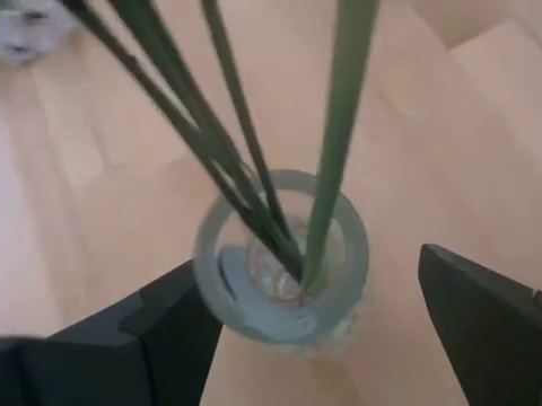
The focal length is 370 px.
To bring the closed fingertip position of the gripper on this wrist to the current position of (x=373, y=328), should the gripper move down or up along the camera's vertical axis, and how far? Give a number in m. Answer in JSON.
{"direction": "down", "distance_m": 0.044}

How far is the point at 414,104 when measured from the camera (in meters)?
0.20

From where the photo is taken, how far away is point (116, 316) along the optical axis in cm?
6.8

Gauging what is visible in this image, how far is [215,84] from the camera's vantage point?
0.765 feet

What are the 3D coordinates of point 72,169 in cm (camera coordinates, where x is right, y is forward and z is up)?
(-12.3, 23.5, 2.1)

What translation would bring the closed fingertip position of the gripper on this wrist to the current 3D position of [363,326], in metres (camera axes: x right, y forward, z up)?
(0.027, 0.070, -0.043)

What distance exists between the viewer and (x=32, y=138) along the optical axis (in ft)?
0.81

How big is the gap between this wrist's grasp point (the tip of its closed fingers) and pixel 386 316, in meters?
0.09

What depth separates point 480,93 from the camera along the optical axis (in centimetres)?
19.7

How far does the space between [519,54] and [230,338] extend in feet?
0.74

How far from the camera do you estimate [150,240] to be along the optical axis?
0.21 m

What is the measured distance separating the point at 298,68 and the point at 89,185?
14.7 cm

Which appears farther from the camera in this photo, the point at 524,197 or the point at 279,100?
the point at 279,100

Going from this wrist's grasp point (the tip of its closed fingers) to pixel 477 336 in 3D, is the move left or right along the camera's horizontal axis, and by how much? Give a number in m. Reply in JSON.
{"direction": "right", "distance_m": 0.026}

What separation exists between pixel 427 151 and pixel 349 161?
4.3 cm

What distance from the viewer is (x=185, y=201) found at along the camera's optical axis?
0.704 feet

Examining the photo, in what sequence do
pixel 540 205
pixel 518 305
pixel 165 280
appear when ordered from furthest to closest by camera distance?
pixel 540 205
pixel 165 280
pixel 518 305

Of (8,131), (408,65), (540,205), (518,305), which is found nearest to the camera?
(518,305)

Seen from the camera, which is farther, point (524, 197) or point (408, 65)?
point (408, 65)

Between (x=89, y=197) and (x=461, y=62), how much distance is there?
0.23m

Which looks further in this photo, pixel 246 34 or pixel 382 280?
pixel 246 34

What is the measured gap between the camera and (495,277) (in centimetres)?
7.4

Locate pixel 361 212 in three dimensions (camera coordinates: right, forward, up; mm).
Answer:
(49, 193, -5)

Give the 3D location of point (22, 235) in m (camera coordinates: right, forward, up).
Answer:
(-0.150, 0.229, -0.019)

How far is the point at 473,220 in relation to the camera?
0.18m

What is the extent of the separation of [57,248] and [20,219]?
1.33 inches

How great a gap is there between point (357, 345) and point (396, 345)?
0.75 inches
